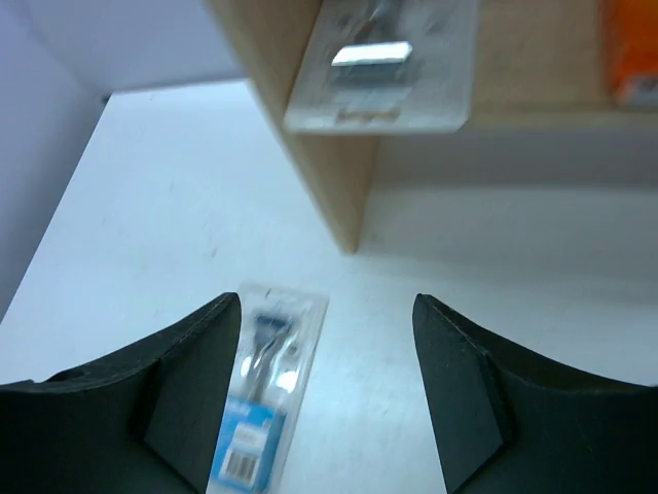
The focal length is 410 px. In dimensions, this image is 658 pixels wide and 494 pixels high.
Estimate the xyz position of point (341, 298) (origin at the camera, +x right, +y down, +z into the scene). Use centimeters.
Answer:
(1.5, 5.4, 41.3)

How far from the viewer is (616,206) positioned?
14.98 inches

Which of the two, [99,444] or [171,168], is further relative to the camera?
[171,168]

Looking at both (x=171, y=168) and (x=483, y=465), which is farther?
(x=171, y=168)

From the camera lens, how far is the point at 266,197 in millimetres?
496

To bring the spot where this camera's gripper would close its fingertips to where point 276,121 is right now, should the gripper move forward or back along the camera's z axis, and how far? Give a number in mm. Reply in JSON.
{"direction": "forward", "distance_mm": 102}

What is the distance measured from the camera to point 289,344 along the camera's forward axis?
1.331ft

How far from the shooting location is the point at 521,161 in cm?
42.6

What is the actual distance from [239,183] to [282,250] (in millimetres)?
121

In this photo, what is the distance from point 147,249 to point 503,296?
1.364ft

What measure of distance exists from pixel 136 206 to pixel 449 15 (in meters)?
0.462

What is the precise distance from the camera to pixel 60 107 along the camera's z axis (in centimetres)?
63.7

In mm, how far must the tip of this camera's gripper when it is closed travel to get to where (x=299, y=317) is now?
273

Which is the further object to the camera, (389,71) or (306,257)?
(306,257)

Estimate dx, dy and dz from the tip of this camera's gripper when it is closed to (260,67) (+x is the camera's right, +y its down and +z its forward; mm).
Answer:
(-33, -115, 69)

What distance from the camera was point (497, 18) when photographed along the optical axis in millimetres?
236

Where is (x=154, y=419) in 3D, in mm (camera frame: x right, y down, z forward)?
(-34, 35, 80)

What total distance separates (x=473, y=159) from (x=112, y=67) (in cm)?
55.7

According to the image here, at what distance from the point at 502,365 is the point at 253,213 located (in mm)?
434

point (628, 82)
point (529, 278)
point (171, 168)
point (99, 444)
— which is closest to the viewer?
point (99, 444)

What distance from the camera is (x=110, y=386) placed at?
2.61 inches

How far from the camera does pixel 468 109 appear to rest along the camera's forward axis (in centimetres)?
21.2

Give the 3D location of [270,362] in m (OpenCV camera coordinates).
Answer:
(-0.056, 0.116, 0.402)

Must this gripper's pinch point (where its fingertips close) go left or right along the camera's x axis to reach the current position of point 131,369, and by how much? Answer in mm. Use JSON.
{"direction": "left", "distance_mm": 35}

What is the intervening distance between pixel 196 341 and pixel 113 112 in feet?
2.231

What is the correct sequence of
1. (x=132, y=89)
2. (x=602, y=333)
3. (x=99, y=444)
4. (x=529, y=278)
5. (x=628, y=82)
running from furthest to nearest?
(x=132, y=89)
(x=529, y=278)
(x=602, y=333)
(x=628, y=82)
(x=99, y=444)

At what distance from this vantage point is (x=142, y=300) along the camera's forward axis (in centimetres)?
47.9
